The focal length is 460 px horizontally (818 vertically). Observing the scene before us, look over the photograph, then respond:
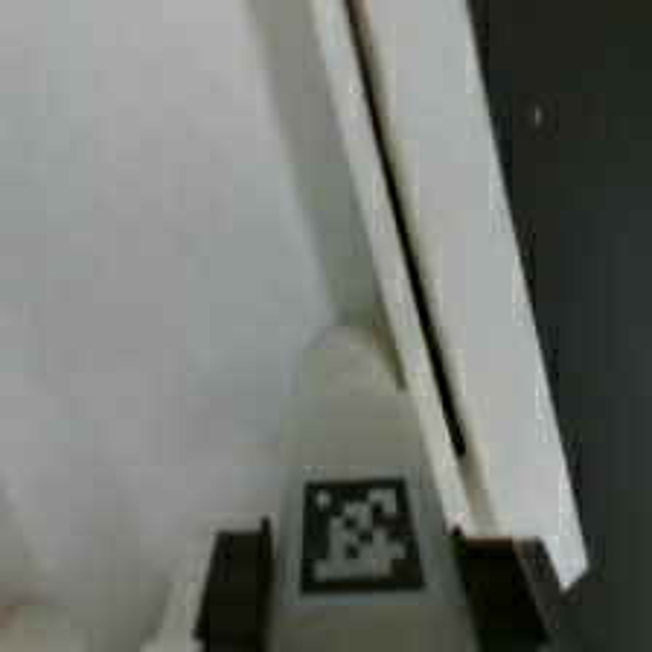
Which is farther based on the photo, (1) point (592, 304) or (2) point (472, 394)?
(1) point (592, 304)

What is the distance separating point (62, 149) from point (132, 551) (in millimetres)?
73

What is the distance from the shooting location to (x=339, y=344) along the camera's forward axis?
0.364ft

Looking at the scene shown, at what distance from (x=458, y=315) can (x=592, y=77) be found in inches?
2.49

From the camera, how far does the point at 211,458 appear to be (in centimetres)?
14.6

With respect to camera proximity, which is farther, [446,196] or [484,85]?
[484,85]

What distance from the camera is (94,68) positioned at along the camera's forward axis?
0.415ft

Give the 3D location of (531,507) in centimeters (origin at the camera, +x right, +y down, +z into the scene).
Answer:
(5.3, 2.8, 12.2)

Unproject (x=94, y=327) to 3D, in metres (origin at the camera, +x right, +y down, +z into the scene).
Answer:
(-0.070, 0.001, 0.138)

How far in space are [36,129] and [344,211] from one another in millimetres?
87

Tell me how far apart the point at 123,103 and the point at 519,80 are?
11.2 cm

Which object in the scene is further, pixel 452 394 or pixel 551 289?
pixel 551 289

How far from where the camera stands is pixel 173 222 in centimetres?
13.4

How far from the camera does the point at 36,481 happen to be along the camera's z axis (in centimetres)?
14.4

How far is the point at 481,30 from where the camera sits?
0.131 meters

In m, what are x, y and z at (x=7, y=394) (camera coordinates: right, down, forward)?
(-0.098, 0.013, 0.140)

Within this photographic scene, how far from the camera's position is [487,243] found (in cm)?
11.0

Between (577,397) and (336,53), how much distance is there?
10.3 centimetres

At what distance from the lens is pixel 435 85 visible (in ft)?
0.342

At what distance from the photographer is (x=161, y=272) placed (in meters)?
0.136
